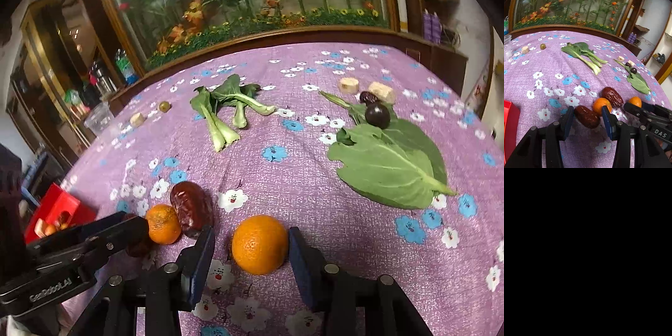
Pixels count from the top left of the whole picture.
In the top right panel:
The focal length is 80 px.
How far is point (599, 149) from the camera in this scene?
0.094 m

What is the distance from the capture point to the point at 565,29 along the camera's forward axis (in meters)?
0.900

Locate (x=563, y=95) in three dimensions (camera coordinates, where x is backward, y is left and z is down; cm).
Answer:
(-14.6, 4.8, 2.1)

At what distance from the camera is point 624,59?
36.9 centimetres

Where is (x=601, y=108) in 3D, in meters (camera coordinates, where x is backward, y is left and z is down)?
(-0.116, -0.021, 0.037)

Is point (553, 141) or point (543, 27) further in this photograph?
point (543, 27)

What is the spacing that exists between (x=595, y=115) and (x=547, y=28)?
3.955 feet

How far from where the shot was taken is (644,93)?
221 millimetres

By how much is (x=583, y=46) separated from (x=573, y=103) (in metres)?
0.224

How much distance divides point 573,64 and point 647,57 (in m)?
1.420

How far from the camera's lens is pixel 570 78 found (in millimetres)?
175

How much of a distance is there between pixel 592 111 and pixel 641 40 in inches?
73.11

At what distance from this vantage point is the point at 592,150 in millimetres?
91

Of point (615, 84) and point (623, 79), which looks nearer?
point (615, 84)

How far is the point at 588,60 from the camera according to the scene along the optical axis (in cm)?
25.2

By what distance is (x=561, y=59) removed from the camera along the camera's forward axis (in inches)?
8.65
